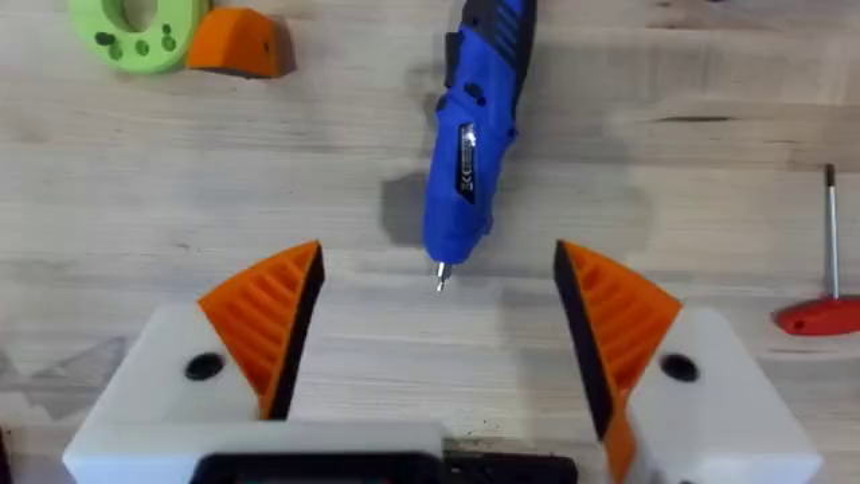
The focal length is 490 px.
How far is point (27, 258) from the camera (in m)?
0.389
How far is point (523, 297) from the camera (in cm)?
38.0
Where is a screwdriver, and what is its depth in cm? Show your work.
Pixel: (488, 47)
Endpoints: (437, 139), (506, 148)
Size in the image = √((506 - 437)² + (148 - 139)²) = 70 px
Real size ≈ 4.5 cm
Depth = focal length × real size / size in the image = 490 × 4.5 / 70 = 31.5 cm
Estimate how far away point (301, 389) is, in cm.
40.7
